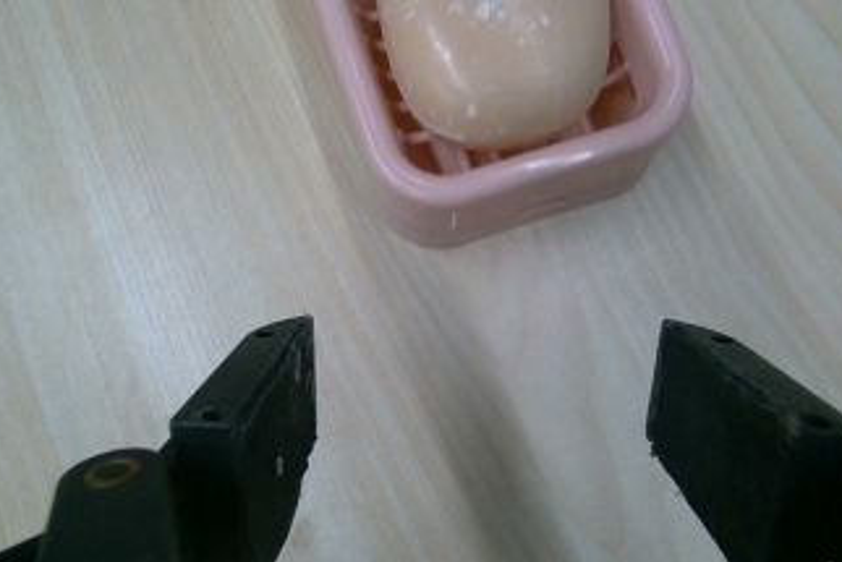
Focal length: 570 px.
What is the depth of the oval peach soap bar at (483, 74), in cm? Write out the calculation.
Physical size ≈ 5.1 cm
Opposite edges: (393, 74), (605, 74)
Apparent size = 605 − 393 = 212 px
Distance from the camera = focal length × physical size ÷ apparent size = 570 × 5.1 ÷ 212 = 13.7 cm
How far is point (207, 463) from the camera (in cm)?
6.7
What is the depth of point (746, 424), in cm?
6.5
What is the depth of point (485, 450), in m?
0.160
